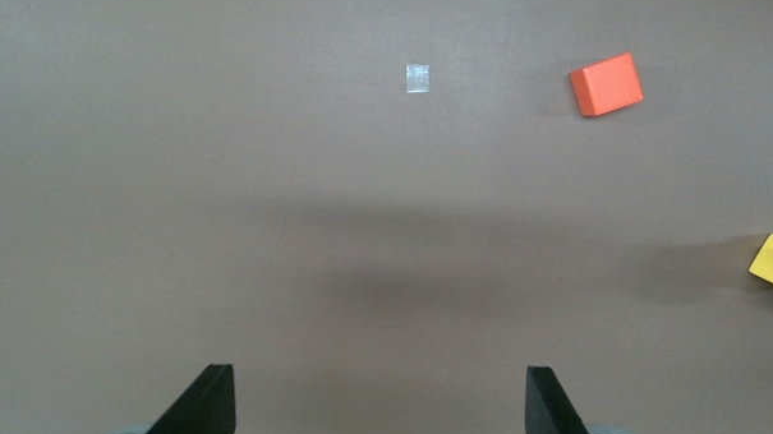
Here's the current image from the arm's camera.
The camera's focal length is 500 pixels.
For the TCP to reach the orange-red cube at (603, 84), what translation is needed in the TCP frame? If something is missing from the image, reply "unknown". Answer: right by 19.7 centimetres, up by 13.7 centimetres and forward by 33.4 centimetres
